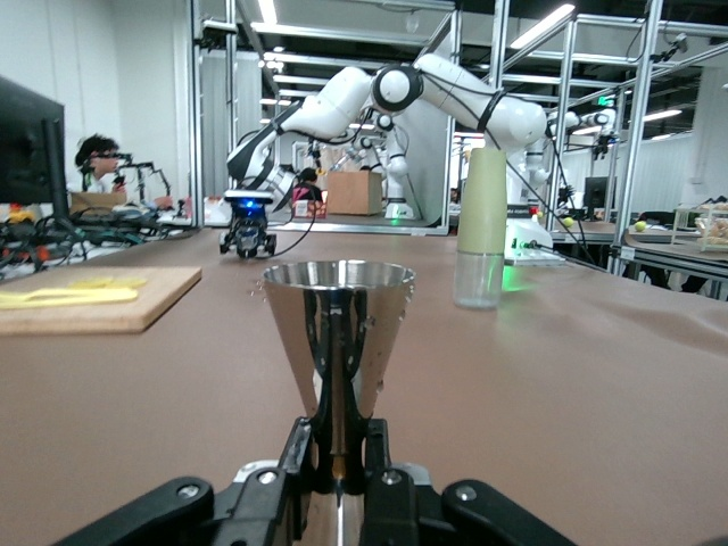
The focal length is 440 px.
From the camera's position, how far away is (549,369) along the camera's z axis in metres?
0.43

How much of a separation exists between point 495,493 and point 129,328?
1.580 ft

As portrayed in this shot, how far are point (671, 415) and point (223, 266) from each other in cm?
82.3

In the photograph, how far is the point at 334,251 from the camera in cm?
126.0

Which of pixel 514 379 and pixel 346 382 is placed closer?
pixel 346 382

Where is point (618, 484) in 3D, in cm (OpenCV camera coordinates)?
(14.7, 12.1, 25.5)

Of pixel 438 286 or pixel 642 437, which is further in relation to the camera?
pixel 438 286

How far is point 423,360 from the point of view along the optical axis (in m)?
0.44

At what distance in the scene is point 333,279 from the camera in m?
0.15

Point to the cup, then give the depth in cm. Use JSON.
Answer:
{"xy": [337, 325], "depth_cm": 11.3}

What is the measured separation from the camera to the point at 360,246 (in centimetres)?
141.4

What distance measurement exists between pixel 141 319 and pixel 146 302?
6.4 cm

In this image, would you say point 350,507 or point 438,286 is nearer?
point 350,507

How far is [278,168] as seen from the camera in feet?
3.70

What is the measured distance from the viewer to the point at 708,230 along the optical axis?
1.67 m

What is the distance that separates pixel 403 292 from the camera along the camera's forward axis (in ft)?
0.40

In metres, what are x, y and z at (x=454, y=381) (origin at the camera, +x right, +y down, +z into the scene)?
(0.077, 0.093, 0.394)

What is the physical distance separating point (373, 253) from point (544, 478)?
1.02m
